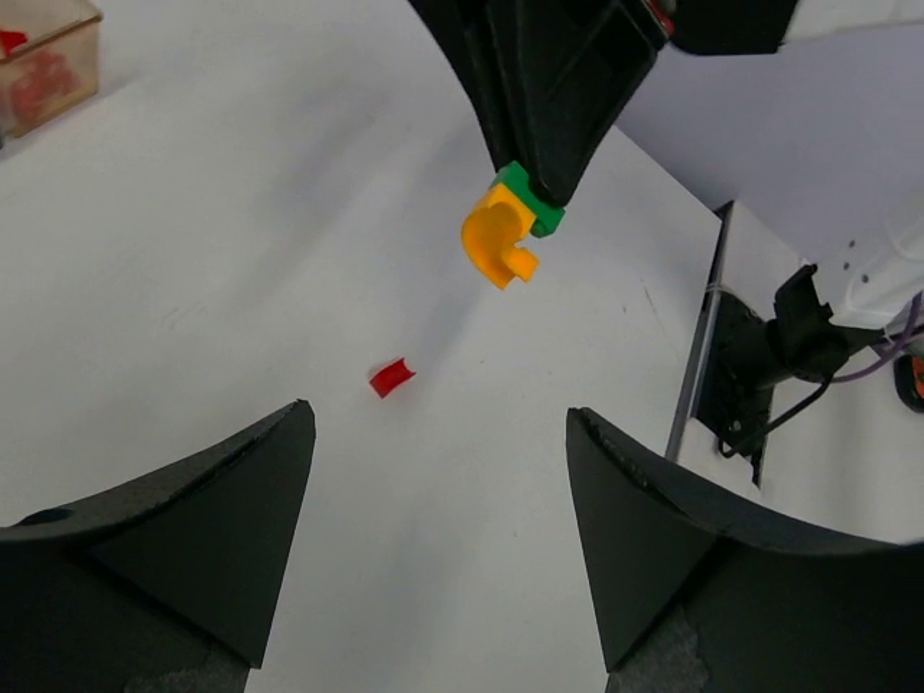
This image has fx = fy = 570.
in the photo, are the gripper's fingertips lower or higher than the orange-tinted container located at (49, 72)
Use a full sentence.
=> In the photo, the gripper's fingertips appear lower than the orange-tinted container located at (49, 72).
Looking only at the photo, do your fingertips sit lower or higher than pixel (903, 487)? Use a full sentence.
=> In the photo, the fingertips appear higher than pixel (903, 487).
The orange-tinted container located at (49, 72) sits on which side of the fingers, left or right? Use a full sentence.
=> From the hand's current position, the orange-tinted container located at (49, 72) is to the left.
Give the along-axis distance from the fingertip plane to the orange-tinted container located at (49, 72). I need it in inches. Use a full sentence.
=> The orange-tinted container located at (49, 72) lies ahead of the gripper tips, along the gripper axis, by 10.7 in.
